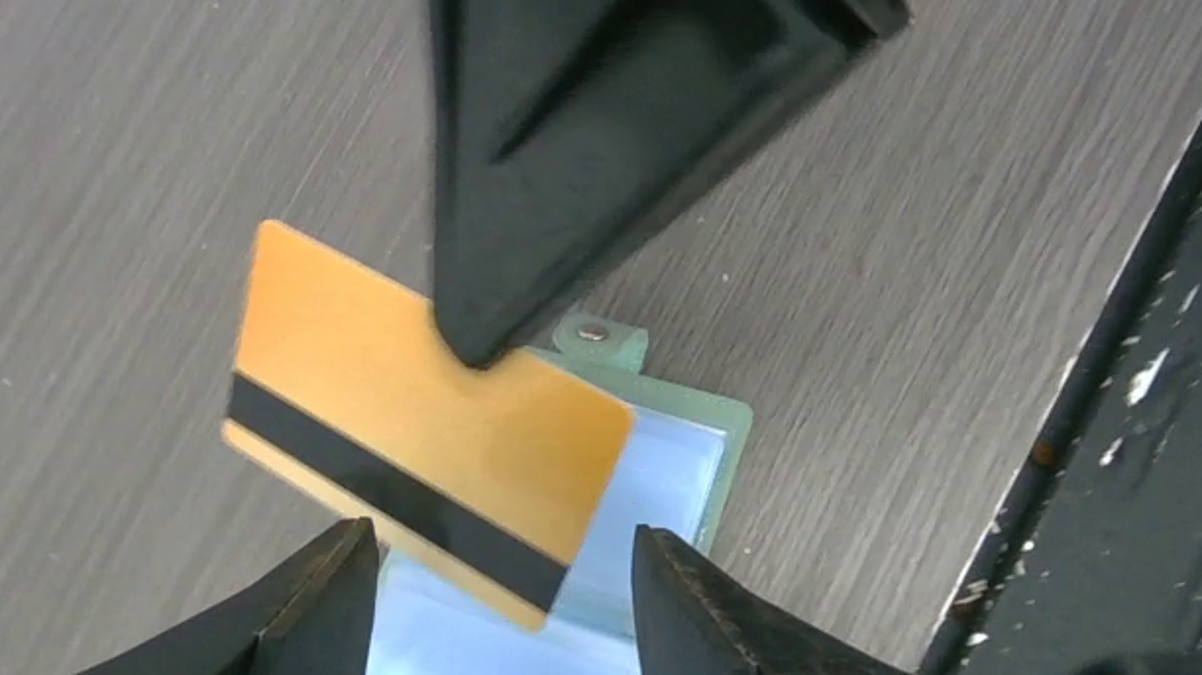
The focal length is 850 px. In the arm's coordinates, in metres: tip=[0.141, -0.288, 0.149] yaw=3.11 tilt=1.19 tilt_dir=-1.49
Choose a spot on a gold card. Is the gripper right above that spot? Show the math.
Gold card: at (462, 454)
Spot straight below the gripper: (518, 558)
Gap right in the picture ~ -0.009 m
Gap up in the picture ~ 0.019 m
Picture right, in the arm's axes = (cos(yaw), sin(yaw)) = (cos(3.11), sin(3.11)) = (-1.000, 0.032)
Picture up, in the arm's axes = (-sin(yaw), cos(yaw)) = (-0.032, -1.000)
Move = gap right * picture right + gap up * picture up = -0.009 * (-1.000, 0.032) + 0.019 * (-0.032, -1.000) = (0.008, -0.019) m
Goal = tip + move = (0.141, -0.288) + (0.008, -0.019) = (0.149, -0.307) m
Length of the move = sqrt(0.008**2 + (-0.019)**2) = 0.021 m
Lined up (within 0.02 m)? 0.021 >= 0.02, so no
